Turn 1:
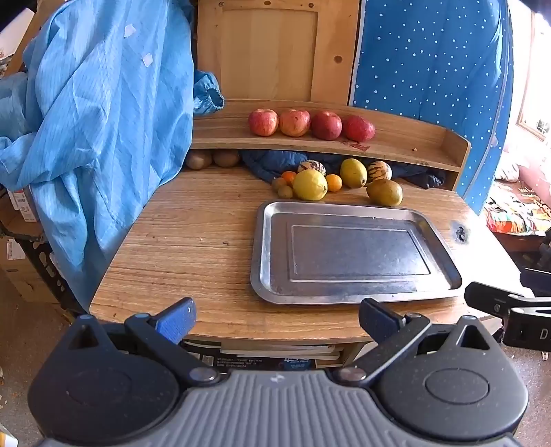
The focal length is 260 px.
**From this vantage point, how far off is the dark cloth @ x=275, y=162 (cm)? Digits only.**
48.3

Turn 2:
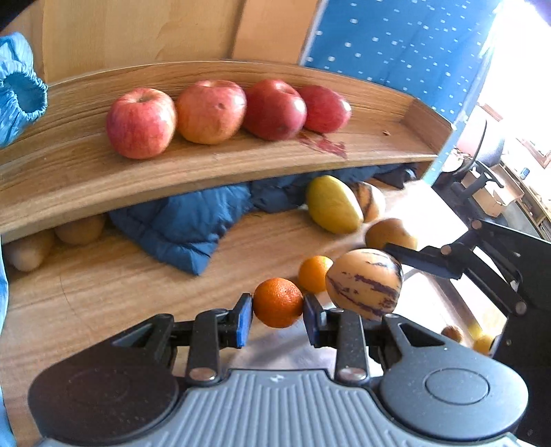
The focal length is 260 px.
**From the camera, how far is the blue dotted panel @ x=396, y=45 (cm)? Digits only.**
28.1

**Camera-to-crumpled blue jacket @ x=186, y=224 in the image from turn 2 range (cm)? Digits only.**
20.6

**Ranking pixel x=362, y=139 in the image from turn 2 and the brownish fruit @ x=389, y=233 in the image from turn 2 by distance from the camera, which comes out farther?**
pixel x=362, y=139 in the image from turn 2

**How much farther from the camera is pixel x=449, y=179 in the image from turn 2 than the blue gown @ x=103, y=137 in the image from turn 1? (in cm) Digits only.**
123.1

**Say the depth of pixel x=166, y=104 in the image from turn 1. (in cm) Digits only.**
40.1

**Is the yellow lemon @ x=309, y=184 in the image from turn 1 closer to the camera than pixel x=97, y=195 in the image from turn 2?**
no

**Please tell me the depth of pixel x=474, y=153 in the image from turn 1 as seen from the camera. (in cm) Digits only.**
52.3

